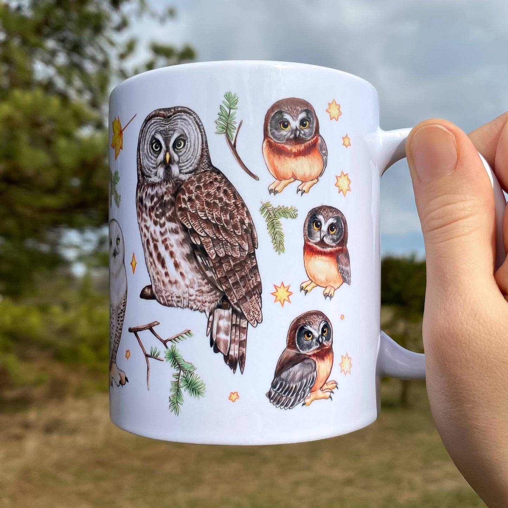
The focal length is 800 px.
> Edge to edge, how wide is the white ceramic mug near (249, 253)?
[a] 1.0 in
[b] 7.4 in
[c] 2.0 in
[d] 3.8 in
[d] 3.8 in
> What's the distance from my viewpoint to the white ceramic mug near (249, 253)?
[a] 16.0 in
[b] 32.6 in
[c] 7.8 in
[c] 7.8 in
